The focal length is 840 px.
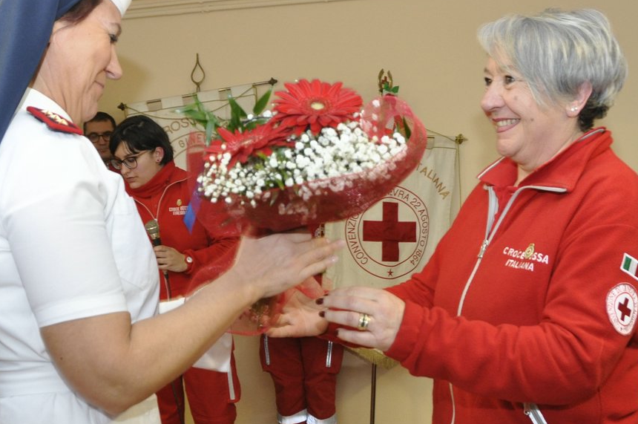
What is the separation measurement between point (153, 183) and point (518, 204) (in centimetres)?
260

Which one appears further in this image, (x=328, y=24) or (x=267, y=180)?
(x=328, y=24)

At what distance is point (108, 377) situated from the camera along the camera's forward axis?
117 centimetres

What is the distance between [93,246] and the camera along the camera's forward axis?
1.16 meters

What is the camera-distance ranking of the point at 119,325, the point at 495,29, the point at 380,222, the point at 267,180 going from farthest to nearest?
the point at 380,222 > the point at 495,29 > the point at 267,180 > the point at 119,325

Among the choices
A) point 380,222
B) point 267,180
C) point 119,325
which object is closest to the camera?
point 119,325

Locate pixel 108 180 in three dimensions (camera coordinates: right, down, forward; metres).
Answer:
(-0.33, -0.05, 1.30)

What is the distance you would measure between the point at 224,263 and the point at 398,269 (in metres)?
3.23

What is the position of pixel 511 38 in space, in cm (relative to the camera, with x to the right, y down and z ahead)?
(41, -37, 183)

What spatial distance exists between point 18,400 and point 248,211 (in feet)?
1.59

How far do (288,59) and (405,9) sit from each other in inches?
29.8

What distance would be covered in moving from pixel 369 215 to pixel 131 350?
3.80 meters

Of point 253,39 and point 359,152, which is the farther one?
point 253,39

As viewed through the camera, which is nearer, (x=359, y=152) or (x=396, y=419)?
(x=359, y=152)

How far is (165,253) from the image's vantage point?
3822 millimetres

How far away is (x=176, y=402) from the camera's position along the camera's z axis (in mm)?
3959

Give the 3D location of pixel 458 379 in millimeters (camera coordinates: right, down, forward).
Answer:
(257, 309, 1557)

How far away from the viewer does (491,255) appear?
1794 mm

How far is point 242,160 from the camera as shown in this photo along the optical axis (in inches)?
56.7

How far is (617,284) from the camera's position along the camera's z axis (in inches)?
62.5

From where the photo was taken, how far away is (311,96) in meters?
1.49

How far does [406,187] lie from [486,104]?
300 centimetres

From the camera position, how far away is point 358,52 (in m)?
5.01
